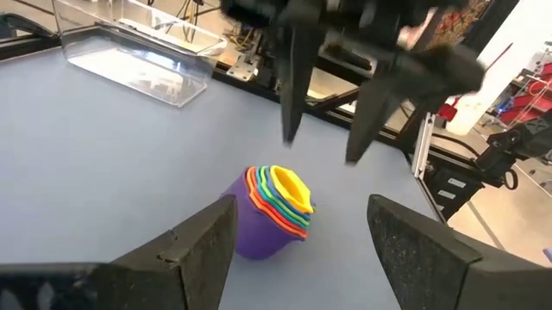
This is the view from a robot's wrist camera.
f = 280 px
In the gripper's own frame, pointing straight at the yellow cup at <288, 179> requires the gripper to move down.
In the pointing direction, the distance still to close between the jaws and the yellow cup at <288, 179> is 5.6 inches.
